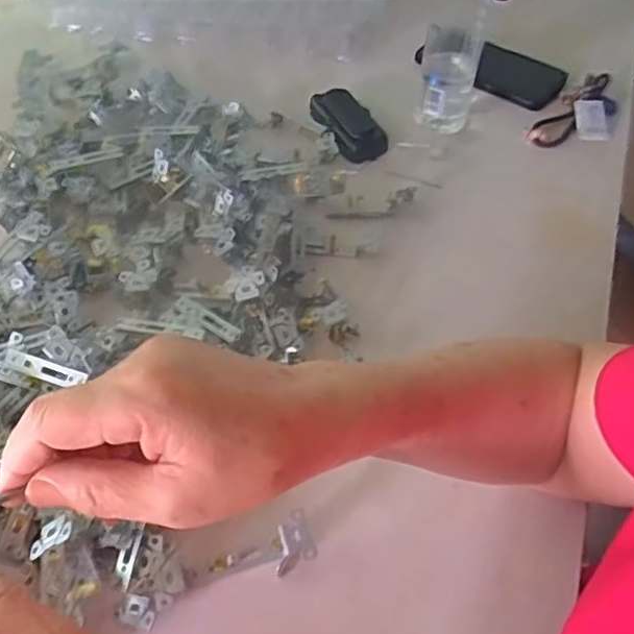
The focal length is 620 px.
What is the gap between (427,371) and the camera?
1.125ft

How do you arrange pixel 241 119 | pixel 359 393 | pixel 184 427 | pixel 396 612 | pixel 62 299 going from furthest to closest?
1. pixel 241 119
2. pixel 62 299
3. pixel 396 612
4. pixel 359 393
5. pixel 184 427

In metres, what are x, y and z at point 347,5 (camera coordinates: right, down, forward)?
(0.037, -0.374, 0.742)

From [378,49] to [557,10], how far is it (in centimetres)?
29.2

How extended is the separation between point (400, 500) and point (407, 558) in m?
0.038

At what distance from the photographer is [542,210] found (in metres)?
0.630

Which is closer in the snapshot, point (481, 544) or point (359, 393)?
point (359, 393)

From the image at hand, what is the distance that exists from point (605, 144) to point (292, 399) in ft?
1.837

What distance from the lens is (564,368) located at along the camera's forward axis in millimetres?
391

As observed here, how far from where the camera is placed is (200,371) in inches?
10.06

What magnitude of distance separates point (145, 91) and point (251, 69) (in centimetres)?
13.6

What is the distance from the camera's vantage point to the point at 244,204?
23.65 inches

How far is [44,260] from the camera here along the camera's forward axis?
55.9 cm

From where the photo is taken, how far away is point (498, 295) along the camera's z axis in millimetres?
576

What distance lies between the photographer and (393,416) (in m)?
0.305

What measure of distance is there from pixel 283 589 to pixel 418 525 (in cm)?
10.4

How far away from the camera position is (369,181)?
637 millimetres

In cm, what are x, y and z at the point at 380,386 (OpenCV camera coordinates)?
(3.1, 3.4, 31.2)

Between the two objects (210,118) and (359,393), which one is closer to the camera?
(359,393)

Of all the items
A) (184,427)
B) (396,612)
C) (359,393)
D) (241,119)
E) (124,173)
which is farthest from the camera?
(241,119)

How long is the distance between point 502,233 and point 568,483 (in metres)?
0.271

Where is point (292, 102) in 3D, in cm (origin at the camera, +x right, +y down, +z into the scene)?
(-3.2, -27.2, 78.4)
